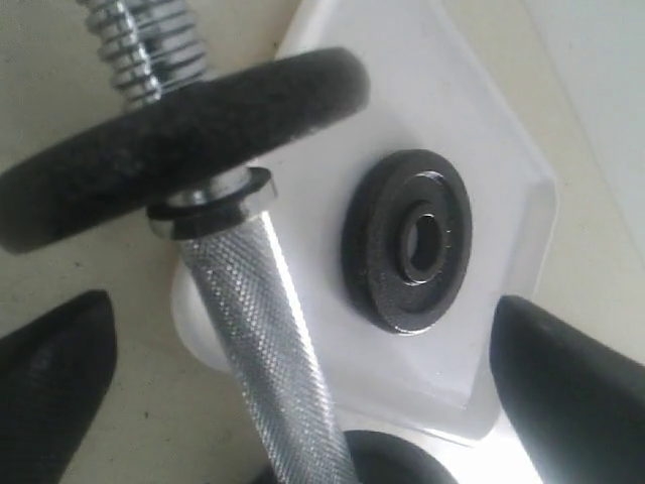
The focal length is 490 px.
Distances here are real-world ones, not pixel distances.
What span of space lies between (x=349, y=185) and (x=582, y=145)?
0.280m

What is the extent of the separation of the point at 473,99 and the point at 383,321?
5.77 inches

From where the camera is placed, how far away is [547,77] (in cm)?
36.1

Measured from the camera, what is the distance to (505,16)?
12.38 inches

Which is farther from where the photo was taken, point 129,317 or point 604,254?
point 604,254

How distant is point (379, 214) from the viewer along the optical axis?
0.723ft

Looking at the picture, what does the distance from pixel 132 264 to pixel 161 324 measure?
24mm

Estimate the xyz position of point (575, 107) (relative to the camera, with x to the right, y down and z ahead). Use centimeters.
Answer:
(20.1, -8.8, 39.4)

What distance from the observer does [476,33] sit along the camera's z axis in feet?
0.963

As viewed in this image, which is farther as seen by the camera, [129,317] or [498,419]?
[498,419]

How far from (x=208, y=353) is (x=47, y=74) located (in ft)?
0.348

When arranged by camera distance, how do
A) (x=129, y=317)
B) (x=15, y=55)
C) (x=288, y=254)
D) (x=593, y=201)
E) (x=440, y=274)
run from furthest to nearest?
(x=593, y=201) → (x=440, y=274) → (x=288, y=254) → (x=129, y=317) → (x=15, y=55)

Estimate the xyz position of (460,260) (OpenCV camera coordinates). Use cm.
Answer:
(7.5, 2.2, 26.7)

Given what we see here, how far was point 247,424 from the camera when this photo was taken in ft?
0.659

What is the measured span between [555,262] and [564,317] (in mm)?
53

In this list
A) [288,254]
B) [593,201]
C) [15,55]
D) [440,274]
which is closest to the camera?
[15,55]

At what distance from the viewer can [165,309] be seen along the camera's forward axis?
0.174 meters

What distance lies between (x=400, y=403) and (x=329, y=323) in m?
0.078

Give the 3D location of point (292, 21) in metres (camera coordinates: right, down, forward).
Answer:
(-0.011, -0.080, 0.201)

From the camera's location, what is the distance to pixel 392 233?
22.8cm

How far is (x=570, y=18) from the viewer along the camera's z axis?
0.326 metres

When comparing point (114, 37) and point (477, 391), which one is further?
point (477, 391)

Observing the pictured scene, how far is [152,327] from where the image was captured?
6.74 inches
